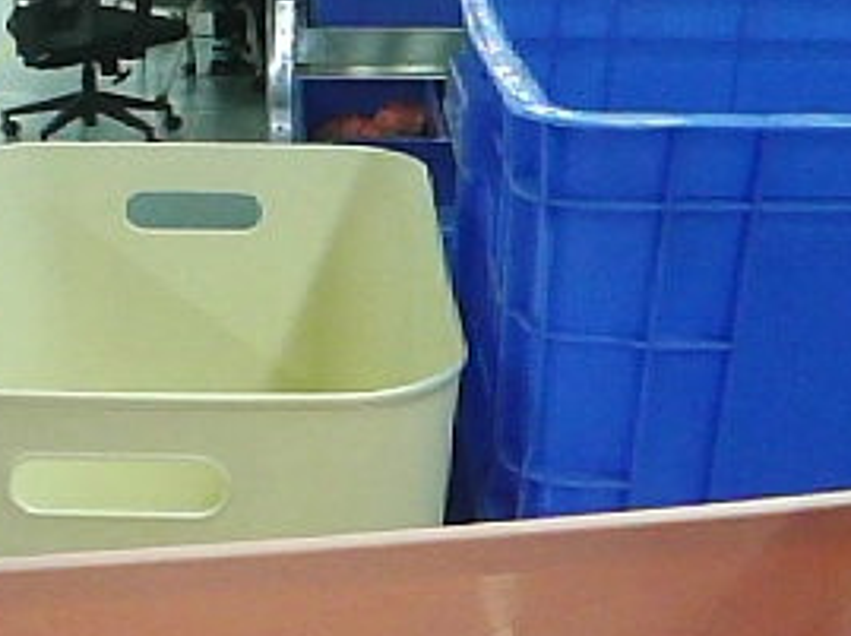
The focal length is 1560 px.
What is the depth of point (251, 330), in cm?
90.0
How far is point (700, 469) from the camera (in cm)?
56.8
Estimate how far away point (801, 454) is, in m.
0.568
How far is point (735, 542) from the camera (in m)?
0.408
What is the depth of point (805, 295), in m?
0.544
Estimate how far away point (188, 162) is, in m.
0.862
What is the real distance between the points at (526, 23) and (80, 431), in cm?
39.0
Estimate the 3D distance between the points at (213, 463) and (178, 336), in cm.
36.4
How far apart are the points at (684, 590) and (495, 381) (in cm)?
18.6
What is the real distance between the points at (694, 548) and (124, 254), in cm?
53.9
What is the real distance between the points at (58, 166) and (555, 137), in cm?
40.7
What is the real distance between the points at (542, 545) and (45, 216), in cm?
54.3
